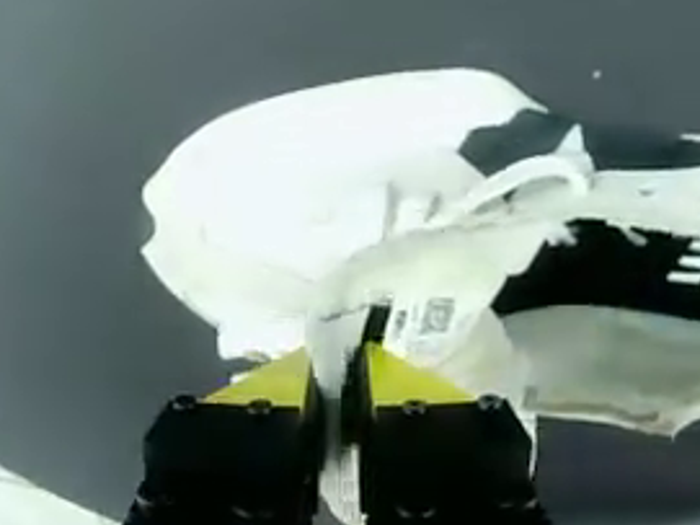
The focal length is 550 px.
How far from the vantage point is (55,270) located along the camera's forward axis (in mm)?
256

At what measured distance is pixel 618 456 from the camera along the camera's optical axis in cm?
23.1

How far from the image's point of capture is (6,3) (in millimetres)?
233

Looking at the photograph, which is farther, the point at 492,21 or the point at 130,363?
the point at 130,363

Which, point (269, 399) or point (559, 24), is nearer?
point (269, 399)

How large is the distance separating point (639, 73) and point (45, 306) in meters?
0.310

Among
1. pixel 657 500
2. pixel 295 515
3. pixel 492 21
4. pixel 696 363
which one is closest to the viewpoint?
pixel 295 515

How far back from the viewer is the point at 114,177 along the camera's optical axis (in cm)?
24.0

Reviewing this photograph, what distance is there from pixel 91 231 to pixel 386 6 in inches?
6.88

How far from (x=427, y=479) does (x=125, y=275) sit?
0.208 meters

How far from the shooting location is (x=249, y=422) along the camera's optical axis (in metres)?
0.094

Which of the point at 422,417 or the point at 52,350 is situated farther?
the point at 52,350

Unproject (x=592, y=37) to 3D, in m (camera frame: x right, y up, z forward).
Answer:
(0.103, 0.089, 0.197)

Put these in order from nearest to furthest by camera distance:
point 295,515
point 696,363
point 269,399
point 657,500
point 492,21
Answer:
point 295,515, point 269,399, point 696,363, point 492,21, point 657,500

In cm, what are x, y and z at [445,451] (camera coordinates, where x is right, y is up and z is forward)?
(1.5, -3.2, 8.6)

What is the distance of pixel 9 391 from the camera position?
0.280 m

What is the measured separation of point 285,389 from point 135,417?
19.7 centimetres

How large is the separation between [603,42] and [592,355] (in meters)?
0.126

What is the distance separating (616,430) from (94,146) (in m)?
0.282

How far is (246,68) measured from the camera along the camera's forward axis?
0.220 meters

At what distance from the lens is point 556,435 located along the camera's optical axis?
0.233 meters

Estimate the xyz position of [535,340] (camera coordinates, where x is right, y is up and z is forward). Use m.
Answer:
(0.064, -0.029, 0.183)

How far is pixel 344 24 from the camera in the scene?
0.211m
